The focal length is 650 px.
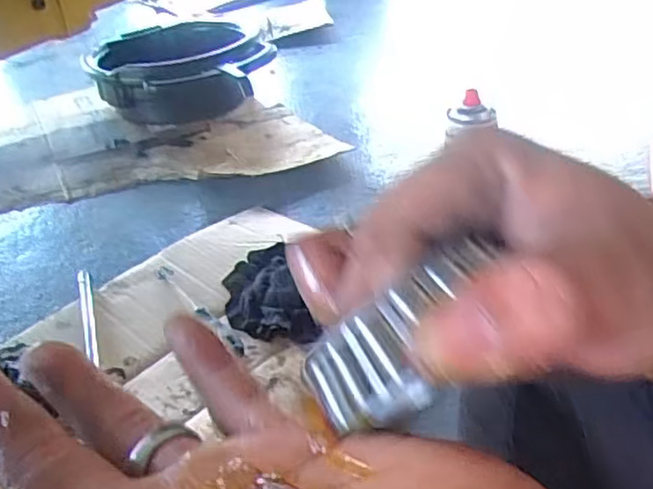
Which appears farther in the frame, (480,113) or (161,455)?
(480,113)

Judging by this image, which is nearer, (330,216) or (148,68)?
(330,216)

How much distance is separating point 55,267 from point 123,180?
24.4 centimetres

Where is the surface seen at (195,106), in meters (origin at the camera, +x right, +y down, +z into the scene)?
(-0.259, -0.273, 1.296)

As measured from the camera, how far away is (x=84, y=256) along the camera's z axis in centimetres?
99.0

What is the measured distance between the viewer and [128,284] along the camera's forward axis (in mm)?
878

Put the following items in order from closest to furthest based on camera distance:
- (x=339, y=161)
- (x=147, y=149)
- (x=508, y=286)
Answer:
(x=508, y=286) → (x=339, y=161) → (x=147, y=149)

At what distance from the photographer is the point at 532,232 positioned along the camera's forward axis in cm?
16.5

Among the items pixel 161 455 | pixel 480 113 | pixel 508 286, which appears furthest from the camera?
pixel 480 113

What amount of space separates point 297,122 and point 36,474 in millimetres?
1166

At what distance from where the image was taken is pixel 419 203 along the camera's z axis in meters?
0.165

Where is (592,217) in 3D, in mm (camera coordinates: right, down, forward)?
(66, -7, 162)

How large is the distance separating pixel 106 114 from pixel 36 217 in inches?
15.84

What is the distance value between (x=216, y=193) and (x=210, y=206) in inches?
0.93

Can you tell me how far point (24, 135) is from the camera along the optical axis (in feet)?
4.411

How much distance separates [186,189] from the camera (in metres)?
1.111

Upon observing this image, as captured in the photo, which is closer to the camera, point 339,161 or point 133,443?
point 133,443

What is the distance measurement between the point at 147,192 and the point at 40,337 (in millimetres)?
380

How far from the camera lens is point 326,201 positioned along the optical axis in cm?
103.1

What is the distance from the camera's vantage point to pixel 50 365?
194mm

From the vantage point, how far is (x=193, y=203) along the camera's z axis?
1.070m

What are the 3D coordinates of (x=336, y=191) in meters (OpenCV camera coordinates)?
(0.016, -0.086, 1.057)

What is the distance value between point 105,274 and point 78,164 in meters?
0.358
